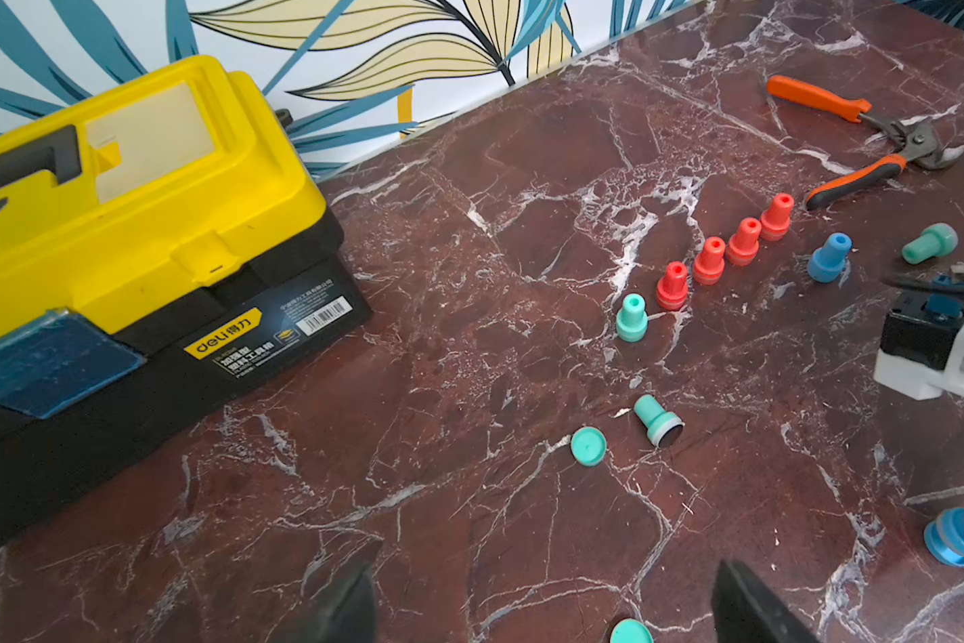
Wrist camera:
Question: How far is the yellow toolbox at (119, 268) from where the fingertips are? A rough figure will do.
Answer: 31 cm.

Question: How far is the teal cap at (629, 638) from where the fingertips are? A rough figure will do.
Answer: 24 cm.

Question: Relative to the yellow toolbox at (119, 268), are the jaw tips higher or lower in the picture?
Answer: Lower.

